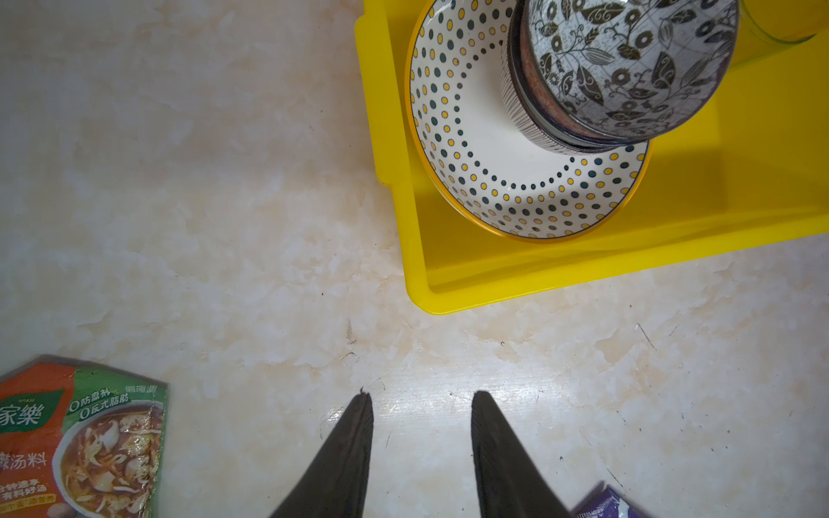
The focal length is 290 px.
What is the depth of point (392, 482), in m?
0.267
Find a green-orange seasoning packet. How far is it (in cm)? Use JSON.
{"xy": [82, 418], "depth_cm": 22.4}
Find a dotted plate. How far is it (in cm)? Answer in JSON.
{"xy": [536, 195], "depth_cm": 24.4}
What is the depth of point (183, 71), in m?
0.243
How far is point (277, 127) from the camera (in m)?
0.252
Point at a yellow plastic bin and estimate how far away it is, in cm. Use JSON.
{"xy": [735, 182], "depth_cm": 29.5}
